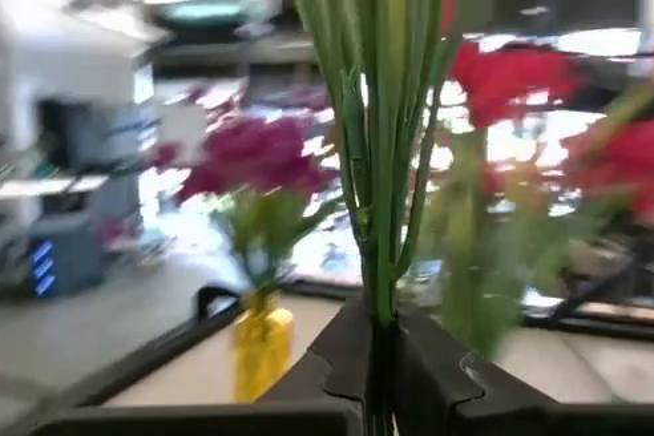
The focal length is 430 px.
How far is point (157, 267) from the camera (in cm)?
367.4
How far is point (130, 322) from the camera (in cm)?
254.1
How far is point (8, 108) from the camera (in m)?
2.883
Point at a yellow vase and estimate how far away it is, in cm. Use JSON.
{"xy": [265, 323], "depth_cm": 43.8}
